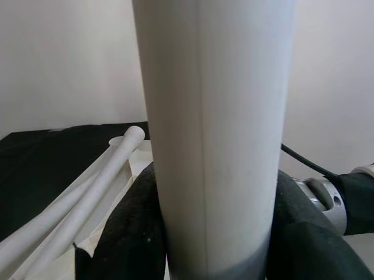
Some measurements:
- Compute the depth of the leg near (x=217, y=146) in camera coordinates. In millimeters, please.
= 56
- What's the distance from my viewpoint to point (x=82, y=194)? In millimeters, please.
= 431
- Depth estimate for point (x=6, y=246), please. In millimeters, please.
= 329
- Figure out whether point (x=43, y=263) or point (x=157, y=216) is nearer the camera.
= point (x=157, y=216)
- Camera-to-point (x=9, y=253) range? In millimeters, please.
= 324
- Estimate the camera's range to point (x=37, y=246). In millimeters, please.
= 350
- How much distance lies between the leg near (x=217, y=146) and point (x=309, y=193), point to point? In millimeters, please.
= 202
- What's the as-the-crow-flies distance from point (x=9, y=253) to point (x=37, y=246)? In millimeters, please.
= 33
